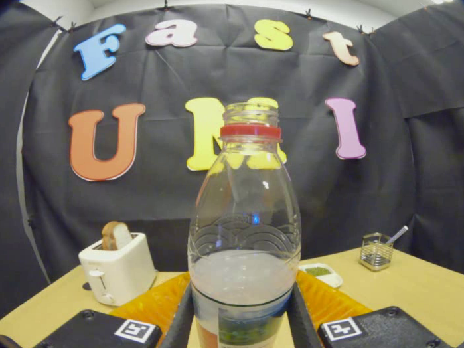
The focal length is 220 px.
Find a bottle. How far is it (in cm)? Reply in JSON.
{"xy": [245, 221], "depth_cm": 9.3}
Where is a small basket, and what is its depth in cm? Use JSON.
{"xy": [375, 254], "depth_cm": 51.7}
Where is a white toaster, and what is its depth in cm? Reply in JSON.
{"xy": [118, 269], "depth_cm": 38.1}
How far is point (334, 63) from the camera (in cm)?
82.1
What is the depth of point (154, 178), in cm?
66.9
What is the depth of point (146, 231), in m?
0.653
